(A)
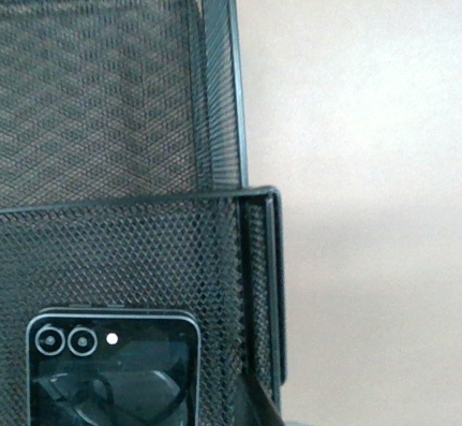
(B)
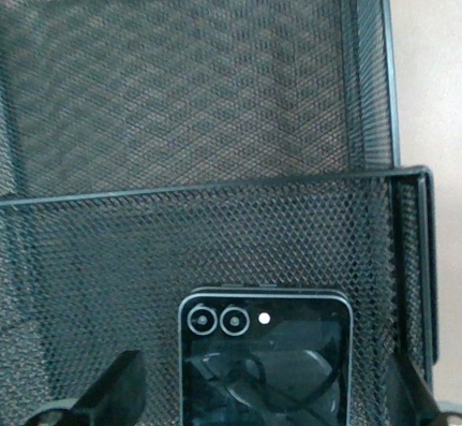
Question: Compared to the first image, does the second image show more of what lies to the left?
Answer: Yes.

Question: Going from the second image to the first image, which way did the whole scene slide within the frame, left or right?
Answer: Left.

